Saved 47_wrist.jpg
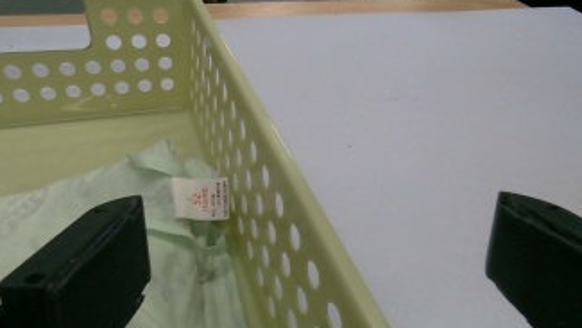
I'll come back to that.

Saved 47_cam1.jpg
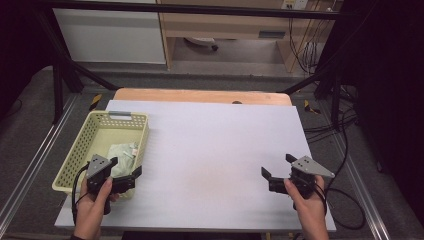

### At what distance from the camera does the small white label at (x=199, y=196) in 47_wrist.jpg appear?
187 millimeters

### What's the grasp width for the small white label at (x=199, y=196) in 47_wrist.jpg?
26 millimeters

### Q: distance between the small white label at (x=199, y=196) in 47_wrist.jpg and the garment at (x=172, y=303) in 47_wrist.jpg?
52 millimeters

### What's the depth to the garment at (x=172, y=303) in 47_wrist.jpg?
160 millimeters

